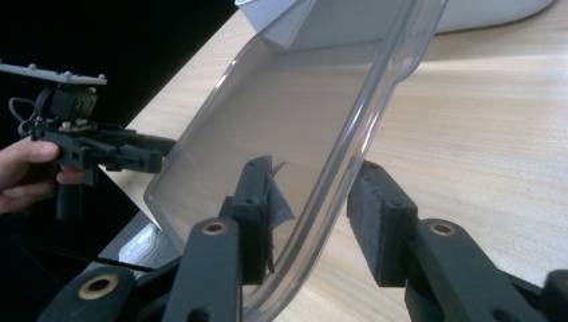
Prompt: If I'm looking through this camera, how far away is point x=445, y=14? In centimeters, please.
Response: 22.4 cm.

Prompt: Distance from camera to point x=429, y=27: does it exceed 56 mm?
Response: Yep.

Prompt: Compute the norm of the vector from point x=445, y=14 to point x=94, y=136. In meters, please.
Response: 0.343 m.

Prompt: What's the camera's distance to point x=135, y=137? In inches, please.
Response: 12.7 in.

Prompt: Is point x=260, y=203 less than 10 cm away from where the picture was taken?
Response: Yep.

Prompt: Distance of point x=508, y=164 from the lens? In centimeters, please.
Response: 15.4 cm.

